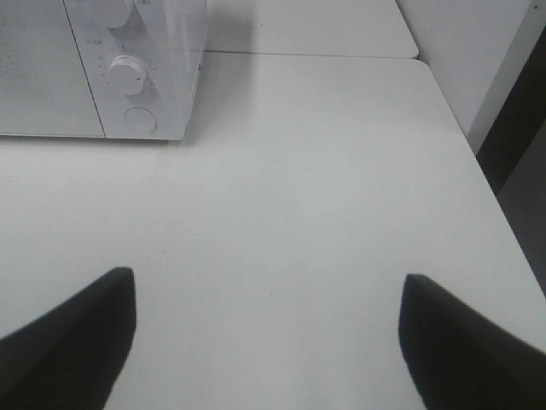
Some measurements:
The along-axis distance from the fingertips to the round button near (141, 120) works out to 391 mm.
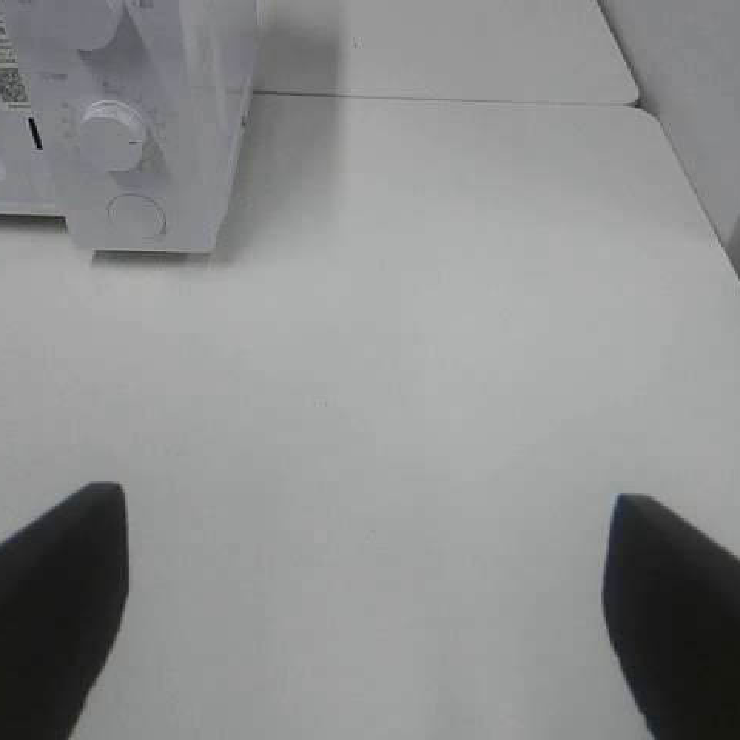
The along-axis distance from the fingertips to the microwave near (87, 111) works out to 358 mm.
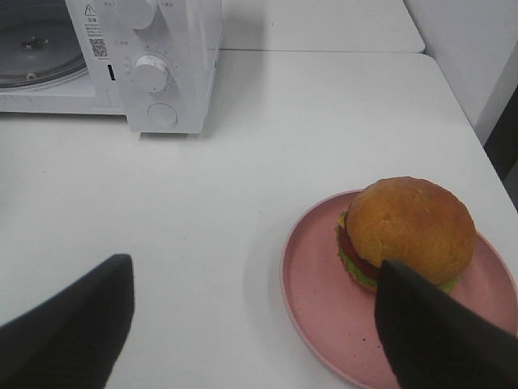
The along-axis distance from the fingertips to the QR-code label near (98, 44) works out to 362 mm.
